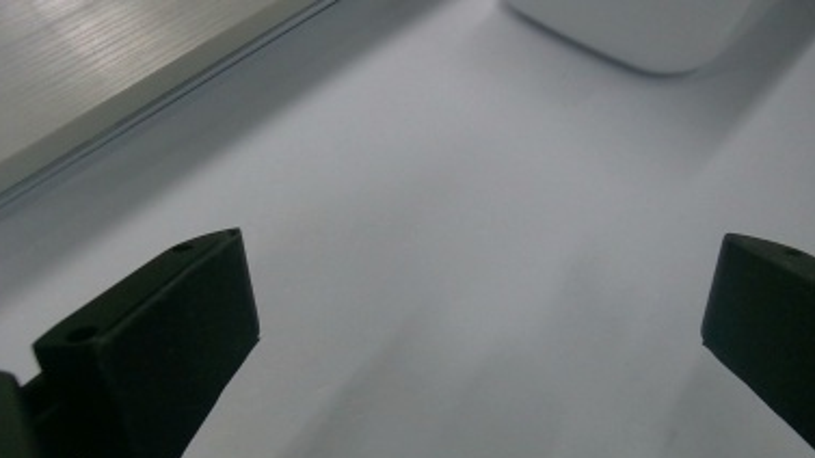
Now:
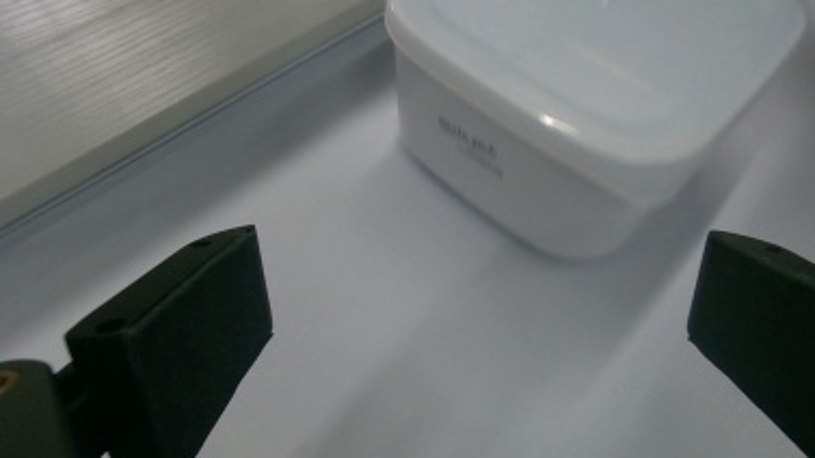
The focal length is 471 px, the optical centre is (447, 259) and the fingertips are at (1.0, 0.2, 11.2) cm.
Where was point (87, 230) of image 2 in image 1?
[111, 175]
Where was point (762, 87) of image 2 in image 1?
out of view
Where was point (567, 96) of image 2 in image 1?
out of view
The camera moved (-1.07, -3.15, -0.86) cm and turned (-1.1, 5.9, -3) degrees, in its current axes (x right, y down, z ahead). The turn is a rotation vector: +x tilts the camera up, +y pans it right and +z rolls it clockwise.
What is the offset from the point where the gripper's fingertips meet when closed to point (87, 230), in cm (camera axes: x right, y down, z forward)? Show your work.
Match in image 1: (111, 175)
Lens distortion: small
Without the rotation = (111, 175) rotated by (1.1, -5.9, 3) degrees = (36, 138)
Disparity in y = 138 - 230 = -92 px
Pixels from centre = 138 - 259 = -121 px
Depth = (focal length × move down - pixels from centre × move ahead) / disparity = (471 × (-3.15) - (-121) × (-0.86)) / (-92) = (-1483.65 - 104.06) / (-92) = -1587.71 / (-92) = 17.3 cm
Right of the camera ≈ -13.4 cm
Down from the camera ≈ -1.1 cm
From the fingertips = (right, down, depth) - fingertips = (-13.4, -1.1, 17.3) - (1.0, 0.2, 11.2) = (-14.4, -1.3, 6.1) cm
Between the fingers? no
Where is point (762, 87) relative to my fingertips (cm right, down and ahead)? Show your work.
Match in image 1: out of view, so can't triangulate
Estimated depth ≈ 13.8 cm
Right of the camera = (x - centre x) × depth / focal length = (762 - 447) × 13.8 / 471 = 9.2 cm
Down from the camera = (y - centre y) × depth / focal length = (87 - 259) × 13.8 / 471 = -5.0 cm
From the fingertips = (right, down, depth) - fingertips = (9.2, -5.0, 13.8) - (1.0, 0.2, 11.2) = (8.2, -5.2, 2.6) cm
Between the fingers? no
